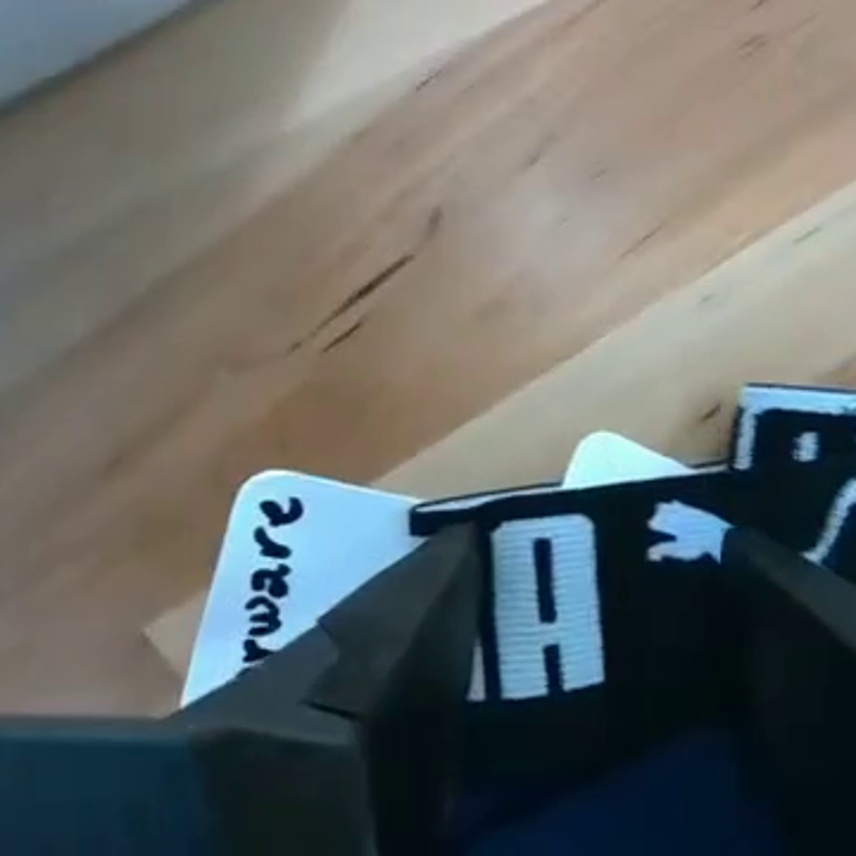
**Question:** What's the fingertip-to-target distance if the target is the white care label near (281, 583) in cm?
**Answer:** Roughly 4.4cm

